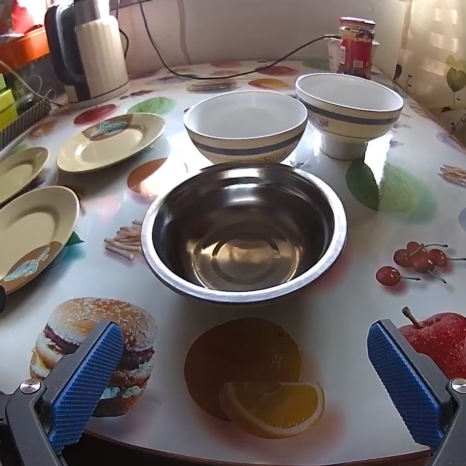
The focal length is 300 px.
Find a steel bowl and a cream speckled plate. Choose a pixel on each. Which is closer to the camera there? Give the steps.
Steel bowl: at (253, 232), depth ≈ 22.1 cm
Cream speckled plate: at (17, 171), depth ≈ 33.3 cm
Compare the depths: 22.1 < 33.3
Closer: steel bowl
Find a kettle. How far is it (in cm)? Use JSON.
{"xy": [81, 27], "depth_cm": 39.5}
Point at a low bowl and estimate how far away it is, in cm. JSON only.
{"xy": [253, 125], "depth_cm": 27.9}
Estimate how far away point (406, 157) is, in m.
0.295
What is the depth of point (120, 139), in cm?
34.9
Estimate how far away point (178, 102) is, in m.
0.446
